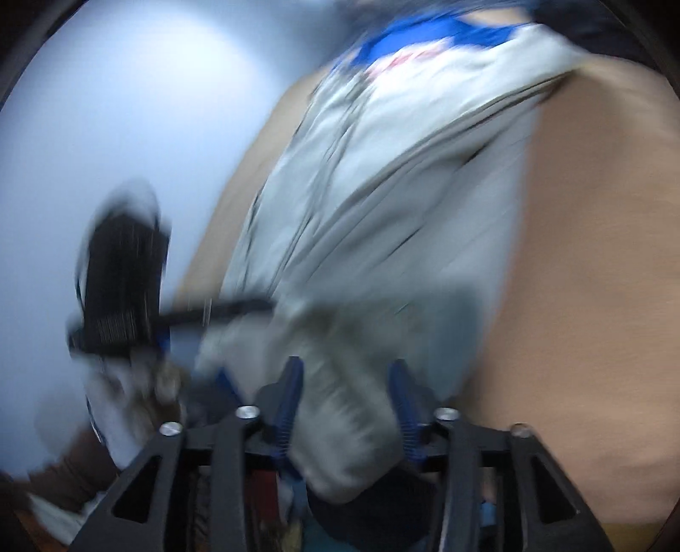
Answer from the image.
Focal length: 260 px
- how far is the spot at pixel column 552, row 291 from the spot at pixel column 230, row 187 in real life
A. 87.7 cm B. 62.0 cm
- B
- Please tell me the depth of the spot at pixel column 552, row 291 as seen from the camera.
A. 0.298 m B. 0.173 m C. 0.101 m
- C
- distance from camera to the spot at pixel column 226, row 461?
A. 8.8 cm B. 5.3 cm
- B
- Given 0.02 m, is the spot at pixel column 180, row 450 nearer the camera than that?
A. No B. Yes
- A
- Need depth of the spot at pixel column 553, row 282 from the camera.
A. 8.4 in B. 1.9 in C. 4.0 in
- C
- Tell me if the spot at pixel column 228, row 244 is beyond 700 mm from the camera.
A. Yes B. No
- B
